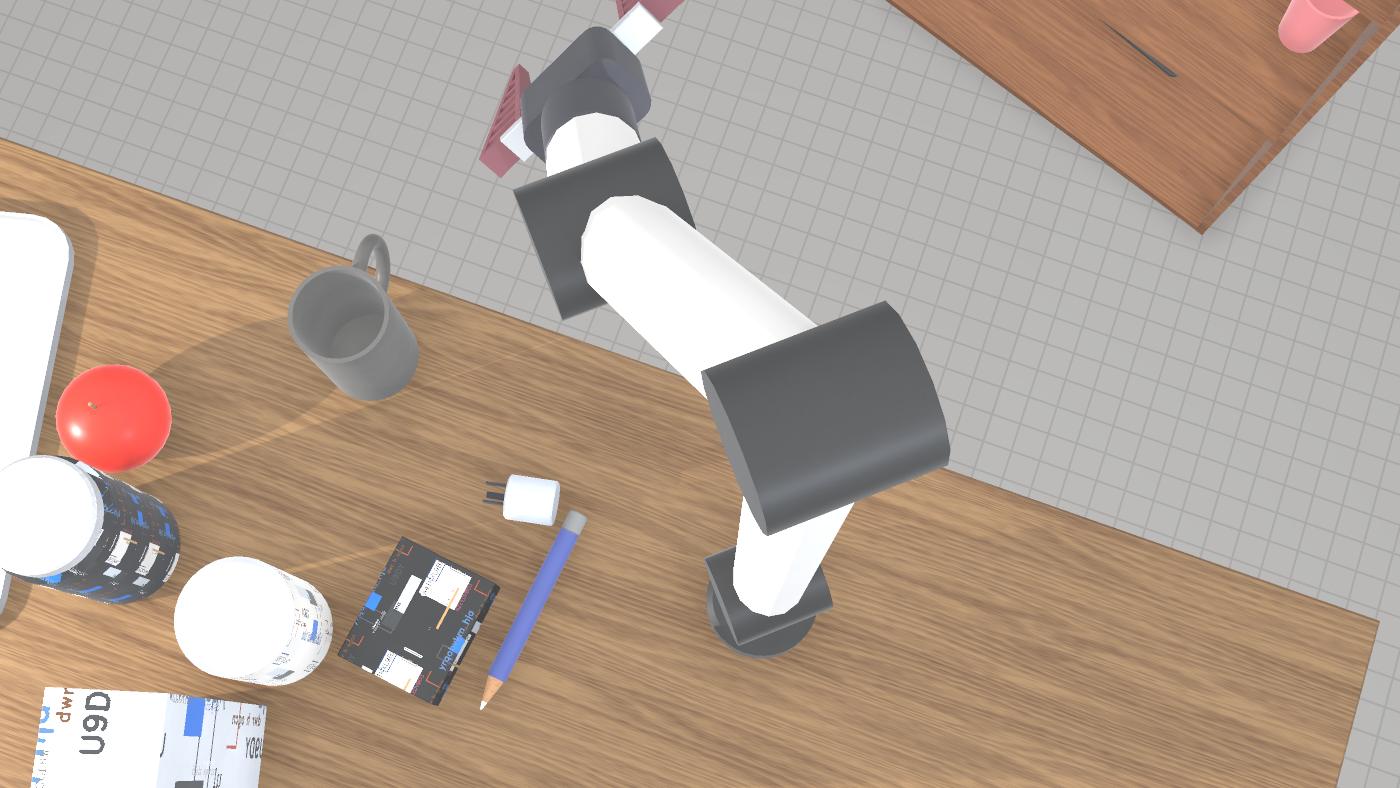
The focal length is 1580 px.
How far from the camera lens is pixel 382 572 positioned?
1051mm

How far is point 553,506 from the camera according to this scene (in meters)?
1.063

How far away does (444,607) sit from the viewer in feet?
3.430

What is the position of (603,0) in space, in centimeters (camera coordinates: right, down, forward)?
(-12.6, -51.3, 205.9)

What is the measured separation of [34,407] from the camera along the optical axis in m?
1.104

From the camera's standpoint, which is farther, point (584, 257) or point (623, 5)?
point (623, 5)

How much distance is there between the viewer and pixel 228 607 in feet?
3.167

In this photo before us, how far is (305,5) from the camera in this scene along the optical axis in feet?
6.757

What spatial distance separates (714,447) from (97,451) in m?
0.411

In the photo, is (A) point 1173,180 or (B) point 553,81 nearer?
(B) point 553,81

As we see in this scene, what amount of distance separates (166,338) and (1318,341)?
1414 mm

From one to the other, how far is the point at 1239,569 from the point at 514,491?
3.736 feet

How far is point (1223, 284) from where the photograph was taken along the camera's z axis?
1968mm

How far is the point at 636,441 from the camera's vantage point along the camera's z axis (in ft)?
3.609

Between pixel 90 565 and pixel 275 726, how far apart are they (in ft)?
0.590

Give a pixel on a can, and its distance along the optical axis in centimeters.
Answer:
(252, 622), 96.3 centimeters

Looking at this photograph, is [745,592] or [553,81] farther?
[745,592]

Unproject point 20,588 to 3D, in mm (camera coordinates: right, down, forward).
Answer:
(-464, 133, 1078)

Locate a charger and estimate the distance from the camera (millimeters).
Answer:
(527, 499), 1059 millimeters
